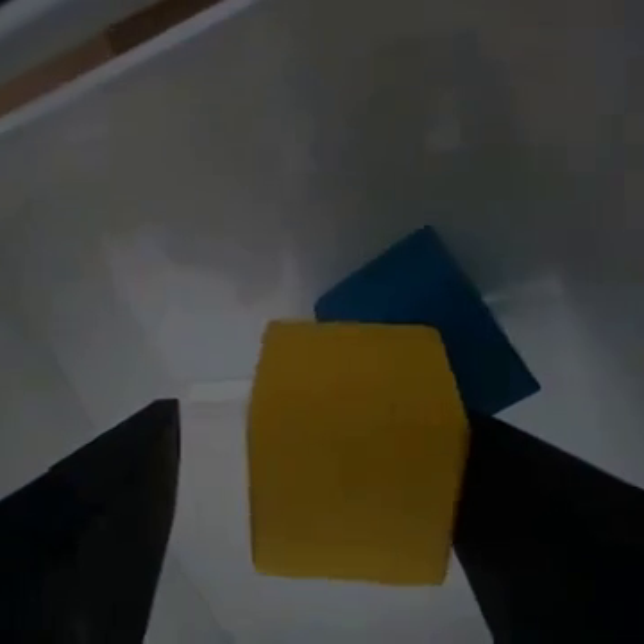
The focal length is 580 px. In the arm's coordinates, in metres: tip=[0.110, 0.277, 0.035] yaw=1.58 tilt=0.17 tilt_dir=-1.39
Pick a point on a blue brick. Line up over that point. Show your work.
Blue brick: at (451, 308)
Spot straight below the gripper: (309, 427)
Offset right in the picture ≈ 0.025 m
Offset up in the picture ≈ 0.020 m
Picture right, in the arm's axes = (cos(yaw), sin(yaw)) = (cos(1.58), sin(1.58)) = (-0.009, 1.000)
Picture up, in the arm's axes = (-sin(yaw), cos(yaw)) = (-1.000, -0.009)
Move = offset right · picture right + offset up · picture up = 0.025 · (-0.009, 1.000) + 0.020 · (-1.000, -0.009) = (-0.020, 0.025) m
Goal = tip + move = (0.110, 0.277) + (-0.020, 0.025) = (0.090, 0.302) m
Distance to move = √((-0.020)² + 0.025²) = 0.032 m
Already lined up (within 0.02 m)? 0.032 ≥ 0.02, so no
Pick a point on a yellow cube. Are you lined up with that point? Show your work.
Yellow cube: at (353, 448)
Spot straight below the gripper: (309, 427)
Offset right in the picture ≈ 0.008 m
Offset up in the picture ≈ 0.011 m, ignoring height (the point only appears below the landing spot because of the viewpoint)
Picture right, in the arm's axes = (cos(yaw), sin(yaw)) = (cos(1.58), sin(1.58)) = (-0.009, 1.000)
Picture up, in the arm's axes = (-sin(yaw), cos(yaw)) = (-1.000, -0.009)
Move = offset right · picture right + offset up · picture up = 0.008 · (-0.009, 1.000) + 0.011 · (-1.000, -0.009) = (-0.011, 0.008) m
Goal = tip + move = (0.110, 0.277) + (-0.011, 0.008) = (0.099, 0.285) m
Distance to move = √((-0.011)² + 0.008²) = 0.014 m
Lined up (within 0.02 m)? 0.014 < 0.02, so yes
